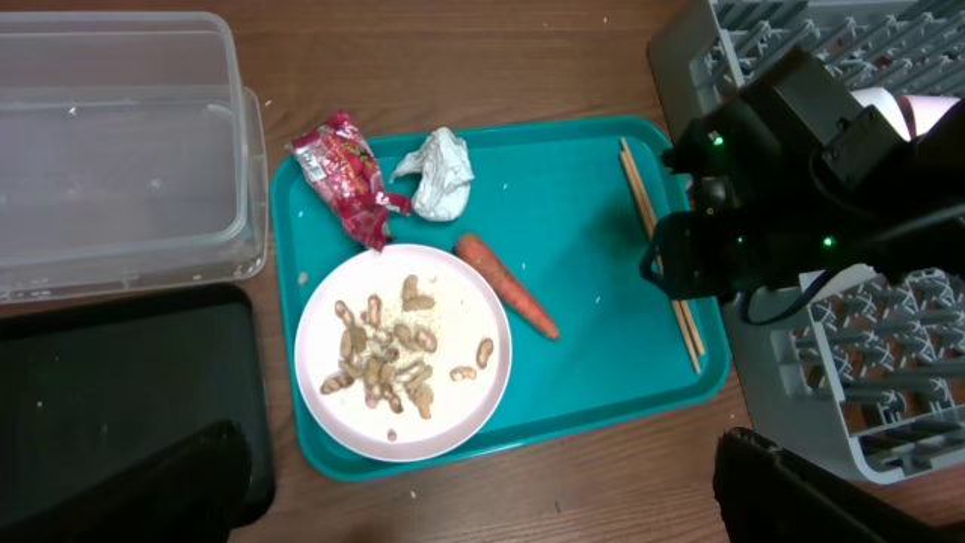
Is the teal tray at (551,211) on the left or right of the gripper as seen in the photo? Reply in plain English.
Should be right.
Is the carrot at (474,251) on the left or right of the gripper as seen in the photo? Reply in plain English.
Should be left.
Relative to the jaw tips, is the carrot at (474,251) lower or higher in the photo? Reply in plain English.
The carrot at (474,251) is higher in the photo.
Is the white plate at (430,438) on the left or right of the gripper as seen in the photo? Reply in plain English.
Should be left.
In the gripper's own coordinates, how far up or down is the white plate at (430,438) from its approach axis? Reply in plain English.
Go 24.6 centimetres down.
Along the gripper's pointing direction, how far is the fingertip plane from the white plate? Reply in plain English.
I'd say 25.0 centimetres.
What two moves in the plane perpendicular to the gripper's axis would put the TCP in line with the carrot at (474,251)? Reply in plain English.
It's 1.0 centimetres left and 10.7 centimetres down.
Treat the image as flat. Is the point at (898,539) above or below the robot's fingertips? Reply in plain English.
The point at (898,539) appears below the robot's fingertips in the image.
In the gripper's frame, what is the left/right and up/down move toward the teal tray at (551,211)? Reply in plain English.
Go 6.7 centimetres right and 9.2 centimetres down.
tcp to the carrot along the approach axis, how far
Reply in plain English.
Looks like 34.1 centimetres.
